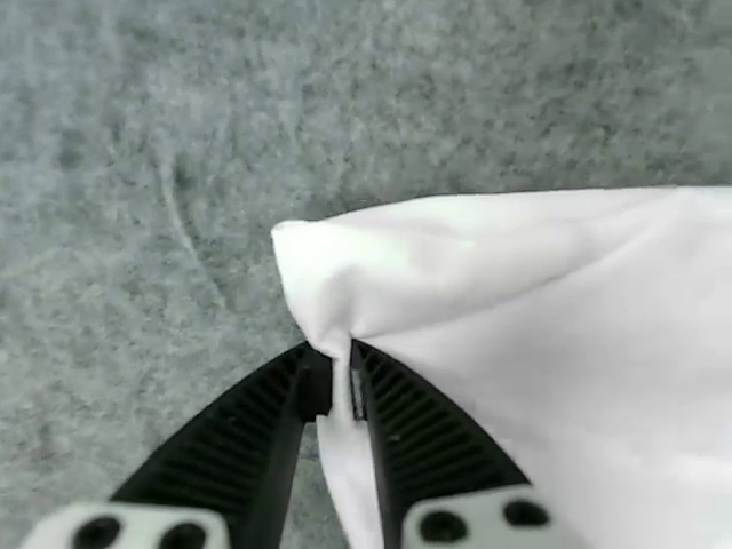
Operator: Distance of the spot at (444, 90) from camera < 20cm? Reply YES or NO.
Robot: YES.
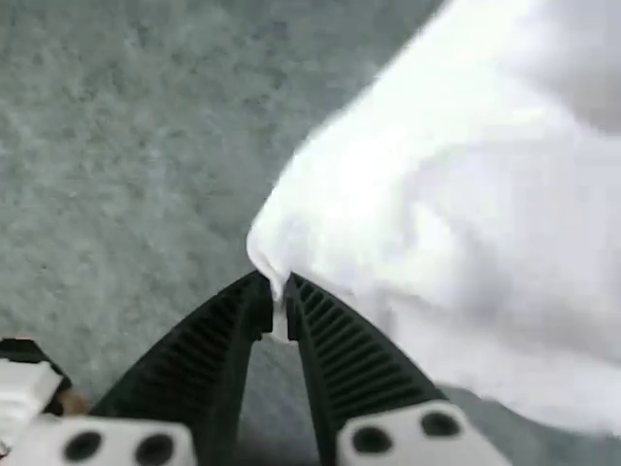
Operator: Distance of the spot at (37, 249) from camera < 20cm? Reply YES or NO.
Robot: YES.
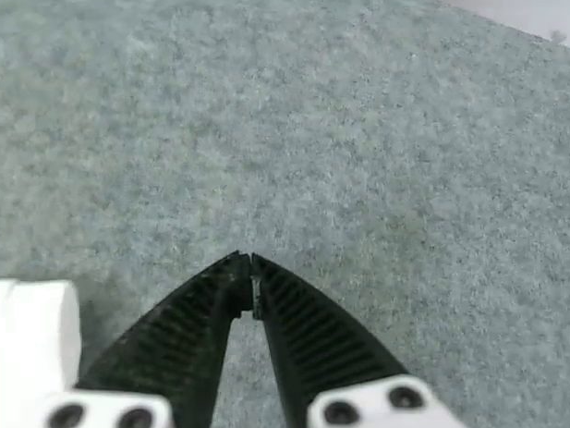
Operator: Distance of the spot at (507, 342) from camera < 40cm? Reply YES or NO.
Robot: YES.
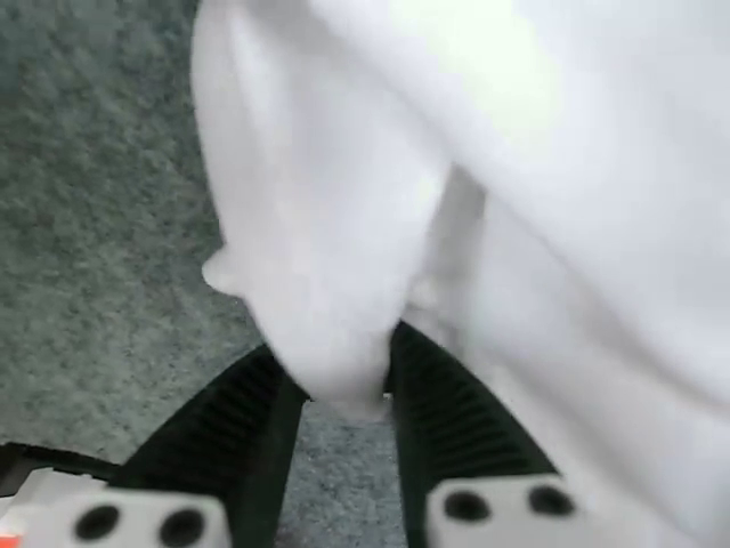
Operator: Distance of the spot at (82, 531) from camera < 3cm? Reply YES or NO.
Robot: NO.
